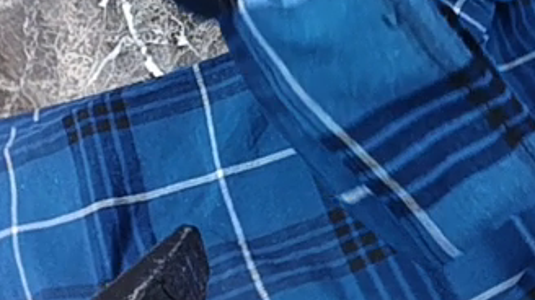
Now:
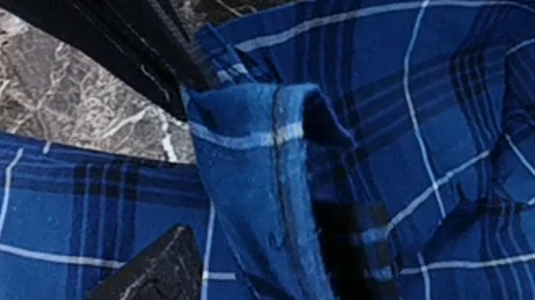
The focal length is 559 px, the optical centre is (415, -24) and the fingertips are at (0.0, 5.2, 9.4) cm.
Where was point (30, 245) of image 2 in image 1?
[45, 214]
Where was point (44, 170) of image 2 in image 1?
[37, 135]
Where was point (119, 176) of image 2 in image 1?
[106, 109]
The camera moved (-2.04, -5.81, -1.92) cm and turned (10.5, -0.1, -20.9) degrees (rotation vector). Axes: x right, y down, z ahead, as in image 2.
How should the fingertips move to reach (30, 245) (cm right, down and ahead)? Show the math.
In image 1: (45, 214)
Lens distortion: large, but it has little effect on this depth
Corrected for the turn = (45, 214) rotated by (-10.5, 0.1, 20.9) degrees = (-66, 177)
Parallax in x = -66 - 30 = -96 px
Pixels from centre = -66 - 415 = -481 px
Depth = (focal length · move right - pixels from centre · move ahead) / parallax = (559 · (-2.04) - (-481) · (-1.92)) / (-96) = (-1140.36 - 923.52) / (-96) = -2063.88 / (-96) = 21.5 cm
Right of the camera ≈ -19.7 cm
Down from the camera ≈ 13.7 cm
From the fingertips = (right, down, depth) - fingertips = (-19.7, 13.7, 21.5) - (0.0, 5.2, 9.4) = (-19.7, 8.5, 12.1) cm
Between the fingers? no
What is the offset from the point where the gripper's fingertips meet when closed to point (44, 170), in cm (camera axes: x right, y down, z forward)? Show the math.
In image 1: (37, 135)
Lens distortion: too large to triangulate
Estimated depth ≈ 25.2 cm
Right of the camera ≈ -20.7 cm
Down from the camera ≈ 10.8 cm
From the fingertips = (right, down, depth) - fingertips = (-20.7, 10.8, 25.2) - (0.0, 5.2, 9.4) = (-20.7, 5.6, 15.8) cm
Between the fingers? no
